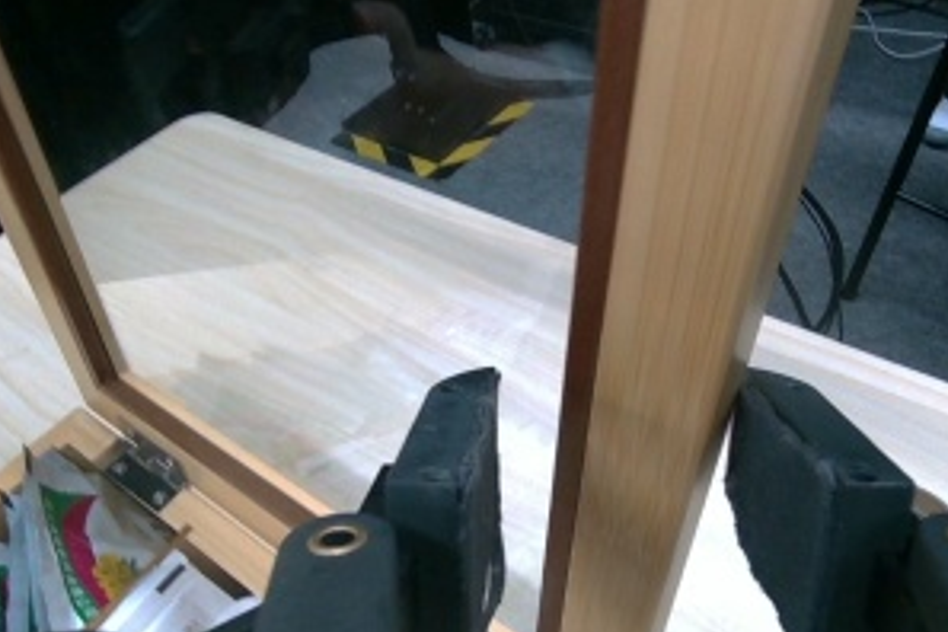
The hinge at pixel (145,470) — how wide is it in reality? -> around 19 millimeters
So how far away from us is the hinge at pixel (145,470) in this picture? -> around 240 millimeters
